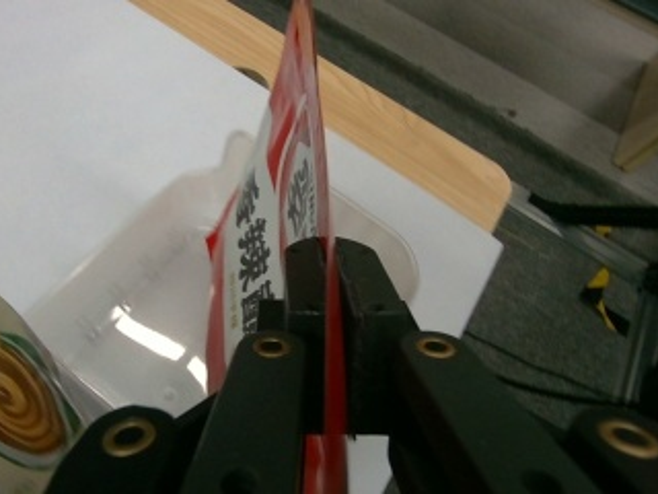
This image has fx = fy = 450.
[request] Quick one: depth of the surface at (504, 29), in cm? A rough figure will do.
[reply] Roughly 157 cm from the viewpoint.
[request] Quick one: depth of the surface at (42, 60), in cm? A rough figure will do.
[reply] Maybe 33 cm.
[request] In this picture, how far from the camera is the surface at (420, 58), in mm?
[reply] Around 1404 mm.
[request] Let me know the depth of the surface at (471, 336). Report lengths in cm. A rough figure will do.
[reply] It's roughly 106 cm from the lens.
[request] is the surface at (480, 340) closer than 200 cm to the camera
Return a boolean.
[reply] True
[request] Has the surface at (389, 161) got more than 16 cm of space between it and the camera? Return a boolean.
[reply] True
